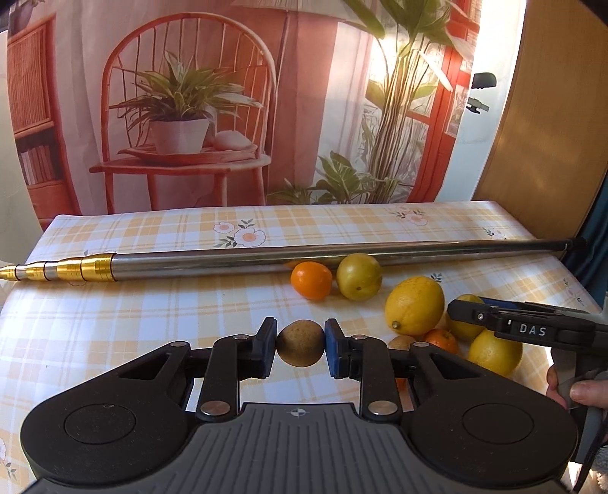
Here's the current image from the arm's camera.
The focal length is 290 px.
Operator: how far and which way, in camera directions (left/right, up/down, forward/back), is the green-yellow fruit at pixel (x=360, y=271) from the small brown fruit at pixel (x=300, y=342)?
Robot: right: 5.6 centimetres / up: 2.6 centimetres / forward: 13.2 centimetres
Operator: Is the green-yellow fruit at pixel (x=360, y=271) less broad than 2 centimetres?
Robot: no
